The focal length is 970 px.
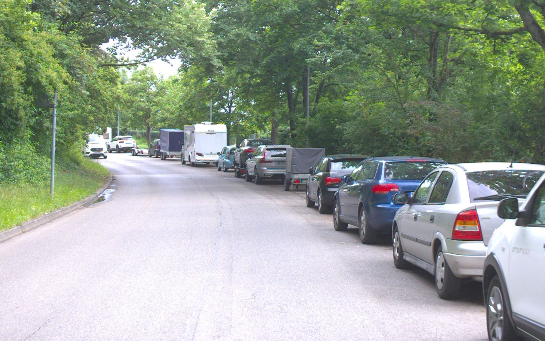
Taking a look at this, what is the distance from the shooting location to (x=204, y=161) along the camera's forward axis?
64.2m

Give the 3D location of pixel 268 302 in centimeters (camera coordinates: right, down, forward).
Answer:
(-2, 138, 1003)

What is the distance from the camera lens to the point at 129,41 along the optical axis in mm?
38799

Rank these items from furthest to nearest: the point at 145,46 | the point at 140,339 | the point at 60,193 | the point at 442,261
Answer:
the point at 145,46
the point at 60,193
the point at 442,261
the point at 140,339

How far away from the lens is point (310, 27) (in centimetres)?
3548

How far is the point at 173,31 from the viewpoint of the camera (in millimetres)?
37998

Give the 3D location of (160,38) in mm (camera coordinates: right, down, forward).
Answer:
(-4646, -5403, 41062)

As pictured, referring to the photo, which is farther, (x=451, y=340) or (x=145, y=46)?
(x=145, y=46)

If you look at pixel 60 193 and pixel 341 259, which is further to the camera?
pixel 60 193

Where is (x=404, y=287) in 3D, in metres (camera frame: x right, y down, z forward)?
(1.54, 1.38, 11.26)

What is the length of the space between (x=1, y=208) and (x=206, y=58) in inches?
937

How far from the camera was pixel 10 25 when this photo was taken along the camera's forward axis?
21339 mm

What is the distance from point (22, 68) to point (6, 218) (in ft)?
14.5

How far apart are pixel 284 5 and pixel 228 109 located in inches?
1665

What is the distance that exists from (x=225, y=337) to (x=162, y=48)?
109ft

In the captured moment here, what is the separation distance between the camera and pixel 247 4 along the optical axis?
43407 millimetres

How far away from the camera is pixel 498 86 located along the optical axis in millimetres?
24159

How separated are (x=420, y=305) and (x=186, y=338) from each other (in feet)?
9.47

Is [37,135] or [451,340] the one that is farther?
[37,135]

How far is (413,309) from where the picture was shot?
31.7 ft

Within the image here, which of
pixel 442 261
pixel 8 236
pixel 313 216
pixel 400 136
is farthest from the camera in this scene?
pixel 400 136

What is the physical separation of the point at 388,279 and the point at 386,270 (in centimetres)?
99

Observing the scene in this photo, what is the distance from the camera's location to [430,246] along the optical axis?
35.7ft
